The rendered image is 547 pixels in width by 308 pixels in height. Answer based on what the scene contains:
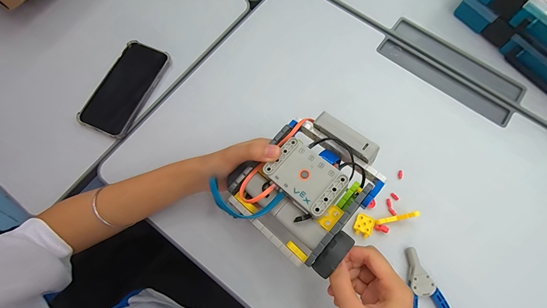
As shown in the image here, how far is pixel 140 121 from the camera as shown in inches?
17.12

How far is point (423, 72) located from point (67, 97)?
90.0 centimetres

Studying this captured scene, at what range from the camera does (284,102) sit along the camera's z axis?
0.52m

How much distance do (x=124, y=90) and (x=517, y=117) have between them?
2.150 feet

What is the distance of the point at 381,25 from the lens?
0.50 metres

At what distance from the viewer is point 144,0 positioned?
608 mm

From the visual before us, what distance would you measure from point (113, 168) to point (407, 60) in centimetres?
52.5

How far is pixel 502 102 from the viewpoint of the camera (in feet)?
1.50

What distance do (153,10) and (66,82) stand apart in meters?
0.32

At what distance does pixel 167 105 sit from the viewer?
44.7 centimetres

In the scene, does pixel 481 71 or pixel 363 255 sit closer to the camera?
pixel 363 255

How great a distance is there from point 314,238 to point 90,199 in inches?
11.40

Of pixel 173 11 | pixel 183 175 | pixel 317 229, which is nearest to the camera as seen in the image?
pixel 317 229

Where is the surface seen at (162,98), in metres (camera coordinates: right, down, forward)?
(-0.180, -0.089, 0.443)

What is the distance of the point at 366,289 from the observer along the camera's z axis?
290mm

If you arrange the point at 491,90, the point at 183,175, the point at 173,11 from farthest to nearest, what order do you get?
the point at 173,11
the point at 491,90
the point at 183,175

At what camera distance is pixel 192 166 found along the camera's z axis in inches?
13.07

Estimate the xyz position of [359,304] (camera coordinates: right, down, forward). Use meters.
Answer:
(0.077, 0.135, 0.246)

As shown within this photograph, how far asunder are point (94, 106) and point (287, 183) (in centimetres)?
36.2

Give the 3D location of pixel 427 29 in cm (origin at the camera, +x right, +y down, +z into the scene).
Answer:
(28.3, -22.8, 50.3)

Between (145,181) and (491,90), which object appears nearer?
(145,181)

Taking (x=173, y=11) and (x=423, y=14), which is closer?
(x=423, y=14)

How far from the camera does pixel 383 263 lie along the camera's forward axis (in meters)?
0.27
